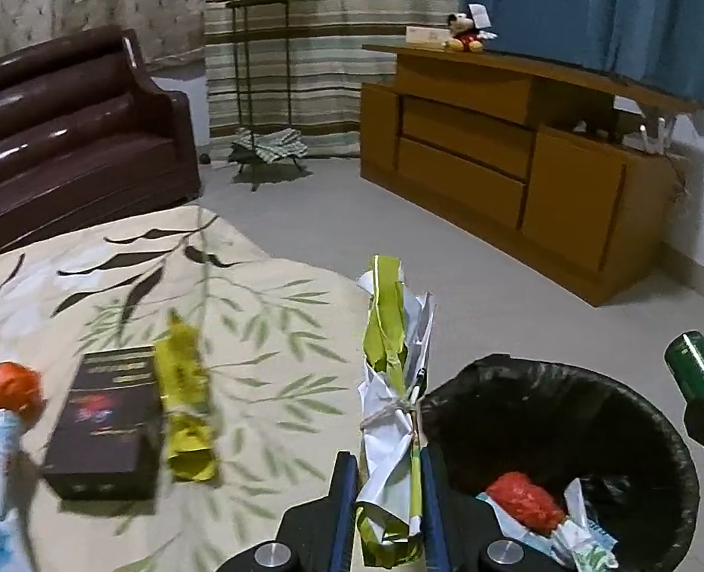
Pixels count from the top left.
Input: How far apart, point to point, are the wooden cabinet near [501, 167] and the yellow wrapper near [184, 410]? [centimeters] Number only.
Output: 147.1
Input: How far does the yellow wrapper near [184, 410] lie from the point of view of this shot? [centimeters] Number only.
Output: 20.4
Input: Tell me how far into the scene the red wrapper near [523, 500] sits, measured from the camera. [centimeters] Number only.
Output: 36.0
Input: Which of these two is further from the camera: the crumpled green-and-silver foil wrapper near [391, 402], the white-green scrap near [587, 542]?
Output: white-green scrap
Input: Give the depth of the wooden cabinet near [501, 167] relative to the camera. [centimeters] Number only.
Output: 147.5
